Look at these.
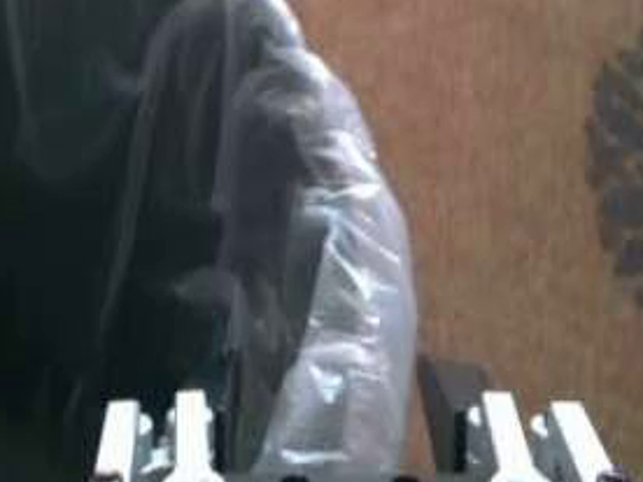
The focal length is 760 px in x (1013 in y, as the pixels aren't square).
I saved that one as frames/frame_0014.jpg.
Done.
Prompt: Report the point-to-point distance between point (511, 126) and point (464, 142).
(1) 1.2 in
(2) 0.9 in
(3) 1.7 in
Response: (3) 1.7 in

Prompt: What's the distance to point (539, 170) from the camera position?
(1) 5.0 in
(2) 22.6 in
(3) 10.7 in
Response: (2) 22.6 in

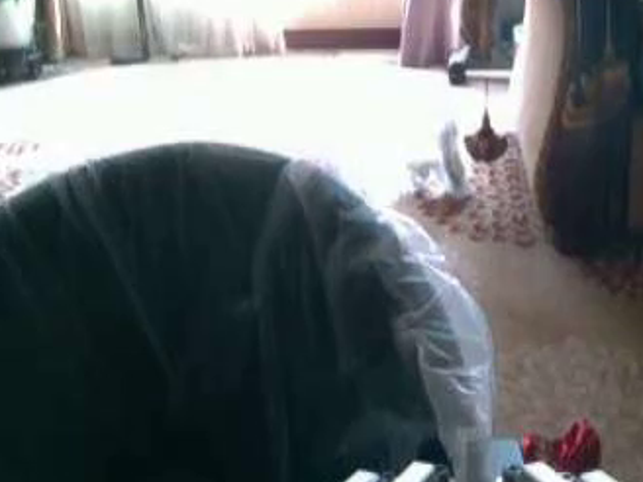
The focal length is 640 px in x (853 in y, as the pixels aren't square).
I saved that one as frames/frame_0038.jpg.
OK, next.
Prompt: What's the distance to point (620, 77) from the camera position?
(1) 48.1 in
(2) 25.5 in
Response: (1) 48.1 in

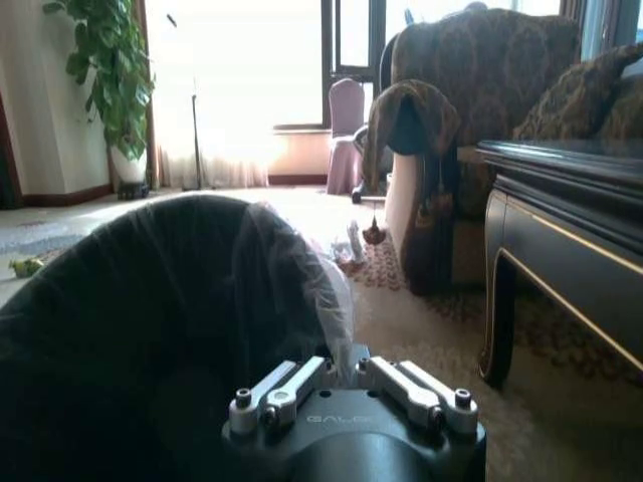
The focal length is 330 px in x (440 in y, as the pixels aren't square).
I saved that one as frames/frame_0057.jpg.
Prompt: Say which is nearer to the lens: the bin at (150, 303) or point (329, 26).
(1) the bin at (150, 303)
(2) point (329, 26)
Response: (1) the bin at (150, 303)

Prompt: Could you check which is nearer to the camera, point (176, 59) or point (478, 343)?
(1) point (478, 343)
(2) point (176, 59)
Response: (1) point (478, 343)

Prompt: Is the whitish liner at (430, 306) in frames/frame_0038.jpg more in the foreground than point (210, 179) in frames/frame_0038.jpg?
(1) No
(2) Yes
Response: (2) Yes

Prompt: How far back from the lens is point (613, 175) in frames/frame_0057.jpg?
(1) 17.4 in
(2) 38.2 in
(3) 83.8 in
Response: (1) 17.4 in

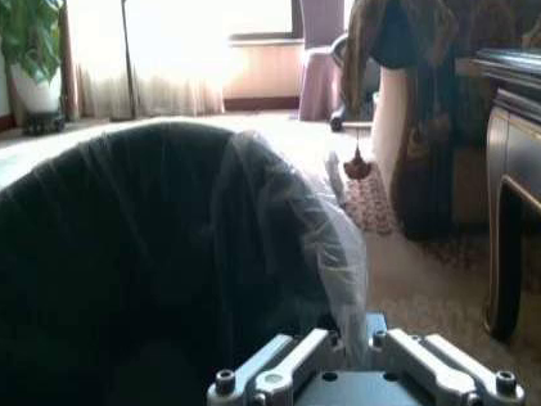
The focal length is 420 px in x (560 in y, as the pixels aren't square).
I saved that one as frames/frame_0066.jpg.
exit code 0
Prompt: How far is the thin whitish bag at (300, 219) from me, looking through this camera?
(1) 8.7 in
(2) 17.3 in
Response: (1) 8.7 in

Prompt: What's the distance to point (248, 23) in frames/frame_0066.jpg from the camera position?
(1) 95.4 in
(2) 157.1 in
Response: (2) 157.1 in

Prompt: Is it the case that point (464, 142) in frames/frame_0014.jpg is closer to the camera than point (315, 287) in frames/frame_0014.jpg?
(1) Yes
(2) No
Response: (2) No

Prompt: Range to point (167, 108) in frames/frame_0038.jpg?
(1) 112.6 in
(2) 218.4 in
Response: (1) 112.6 in

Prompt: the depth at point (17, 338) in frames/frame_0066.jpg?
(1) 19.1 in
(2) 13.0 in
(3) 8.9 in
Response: (3) 8.9 in

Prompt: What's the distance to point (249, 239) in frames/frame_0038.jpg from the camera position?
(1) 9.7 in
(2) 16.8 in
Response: (1) 9.7 in

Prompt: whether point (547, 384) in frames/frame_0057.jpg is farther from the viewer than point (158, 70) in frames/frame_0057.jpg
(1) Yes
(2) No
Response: (2) No

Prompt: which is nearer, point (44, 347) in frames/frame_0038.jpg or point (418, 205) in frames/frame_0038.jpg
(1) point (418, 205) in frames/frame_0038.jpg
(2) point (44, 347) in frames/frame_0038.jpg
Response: (2) point (44, 347) in frames/frame_0038.jpg

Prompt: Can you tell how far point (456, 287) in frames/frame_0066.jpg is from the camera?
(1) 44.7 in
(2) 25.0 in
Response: (1) 44.7 in

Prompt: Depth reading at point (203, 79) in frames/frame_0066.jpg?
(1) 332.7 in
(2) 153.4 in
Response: (2) 153.4 in

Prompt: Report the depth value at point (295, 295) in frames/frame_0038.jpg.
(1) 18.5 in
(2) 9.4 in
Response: (2) 9.4 in

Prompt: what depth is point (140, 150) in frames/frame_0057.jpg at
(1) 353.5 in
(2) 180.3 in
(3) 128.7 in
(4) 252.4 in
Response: (3) 128.7 in

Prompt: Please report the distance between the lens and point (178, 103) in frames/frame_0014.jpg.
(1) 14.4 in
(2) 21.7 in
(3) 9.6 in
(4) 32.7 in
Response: (3) 9.6 in

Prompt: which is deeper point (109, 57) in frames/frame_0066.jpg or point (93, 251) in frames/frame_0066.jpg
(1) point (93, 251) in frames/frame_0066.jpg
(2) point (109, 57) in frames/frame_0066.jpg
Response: (2) point (109, 57) in frames/frame_0066.jpg

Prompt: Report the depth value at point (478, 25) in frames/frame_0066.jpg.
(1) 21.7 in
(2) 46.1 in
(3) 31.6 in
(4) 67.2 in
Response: (4) 67.2 in

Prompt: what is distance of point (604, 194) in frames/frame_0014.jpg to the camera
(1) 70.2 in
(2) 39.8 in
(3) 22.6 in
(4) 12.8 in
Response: (3) 22.6 in

